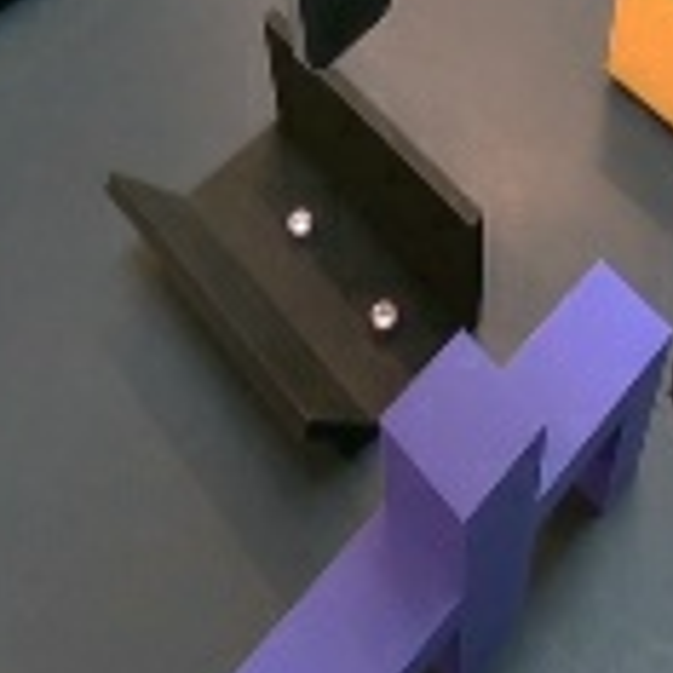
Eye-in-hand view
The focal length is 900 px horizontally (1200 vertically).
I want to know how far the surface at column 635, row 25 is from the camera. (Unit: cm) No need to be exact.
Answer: 38 cm.
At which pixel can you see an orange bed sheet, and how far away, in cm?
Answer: I don't see an orange bed sheet.
